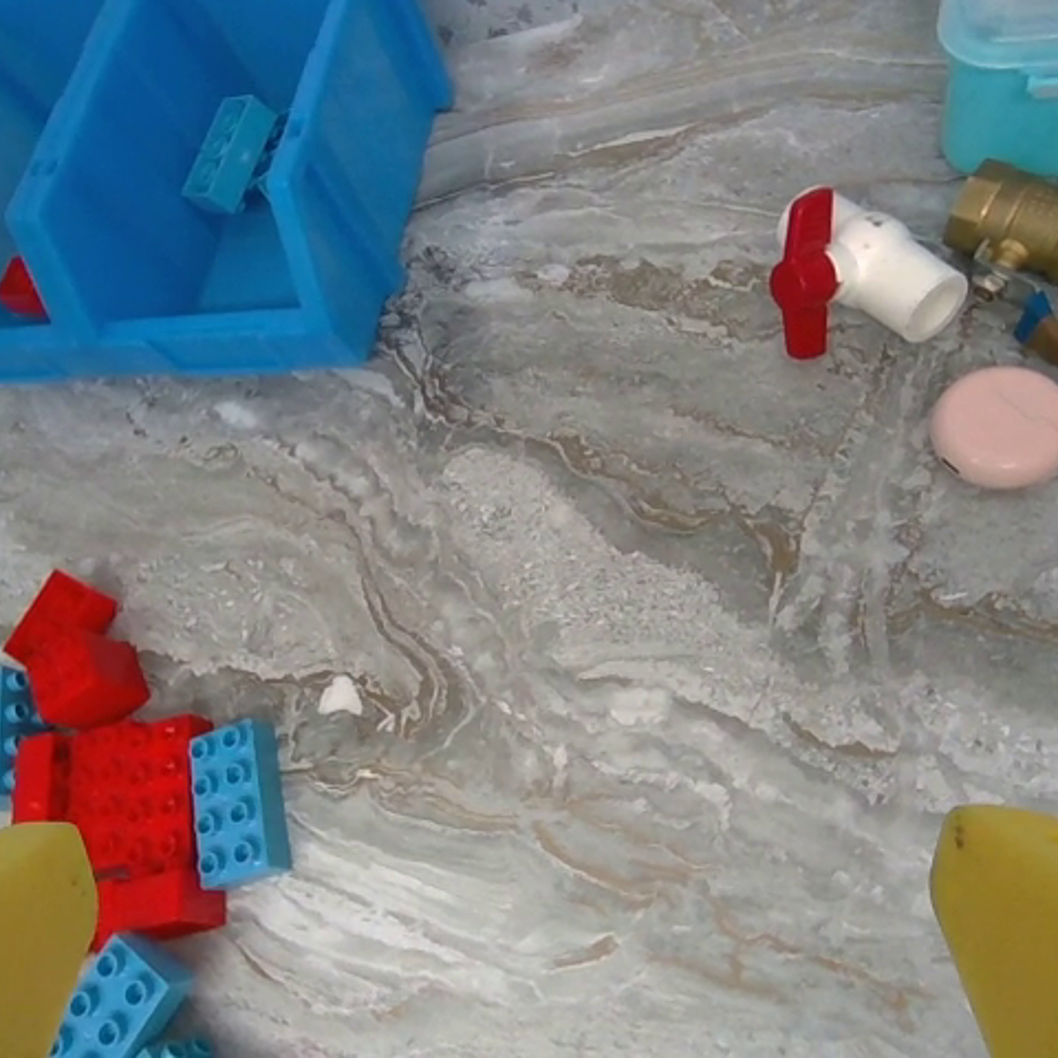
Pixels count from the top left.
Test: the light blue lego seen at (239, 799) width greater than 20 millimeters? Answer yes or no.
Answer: Yes.
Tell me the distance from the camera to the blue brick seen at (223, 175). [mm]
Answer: 484
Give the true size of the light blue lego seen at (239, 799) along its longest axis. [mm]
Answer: 62
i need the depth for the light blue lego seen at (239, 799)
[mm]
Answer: 356
